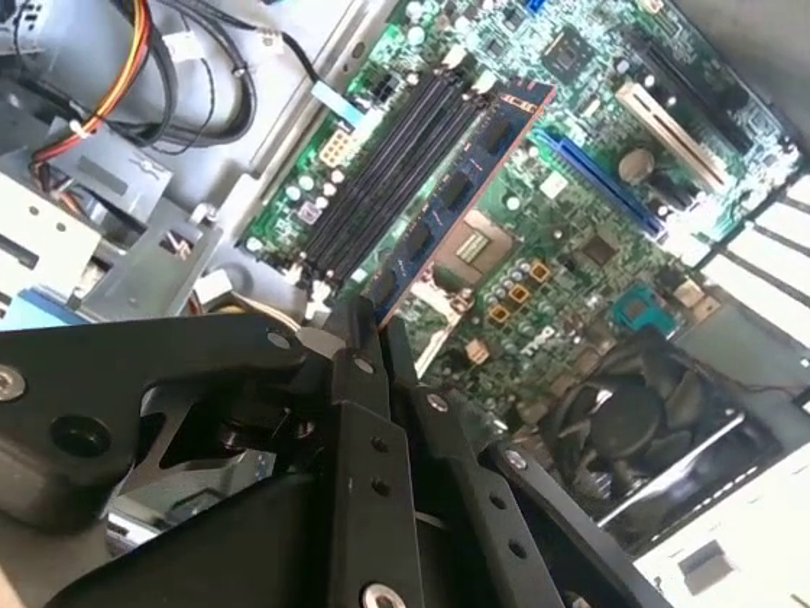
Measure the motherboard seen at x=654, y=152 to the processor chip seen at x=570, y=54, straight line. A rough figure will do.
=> 8 centimetres
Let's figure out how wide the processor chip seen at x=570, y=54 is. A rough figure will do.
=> 2 centimetres
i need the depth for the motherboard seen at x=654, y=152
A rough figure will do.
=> 33 centimetres
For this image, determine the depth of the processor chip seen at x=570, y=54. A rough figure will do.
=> 31 centimetres
